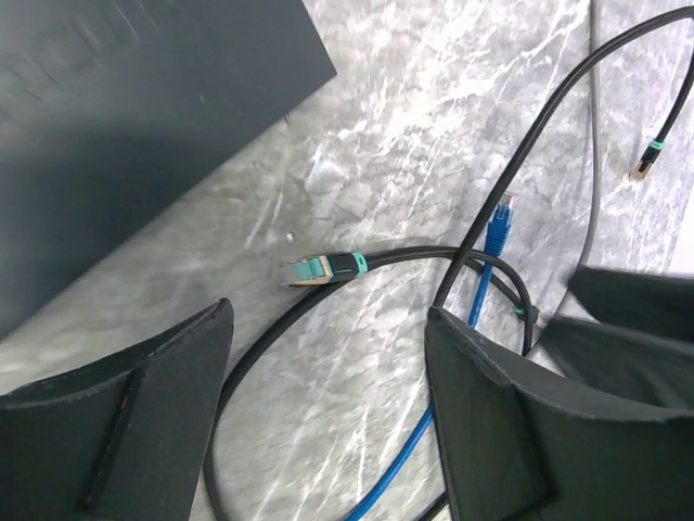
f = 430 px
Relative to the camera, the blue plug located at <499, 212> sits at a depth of 269 millimetres.
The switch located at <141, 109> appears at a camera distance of 131 millimetres.
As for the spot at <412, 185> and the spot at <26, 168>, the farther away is the spot at <412, 185>.
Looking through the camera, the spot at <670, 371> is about 139 millimetres away.
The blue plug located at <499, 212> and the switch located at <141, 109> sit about 213 millimetres from each other.
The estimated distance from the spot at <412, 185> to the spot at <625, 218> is 319 millimetres.
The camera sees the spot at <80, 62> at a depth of 119 millimetres.
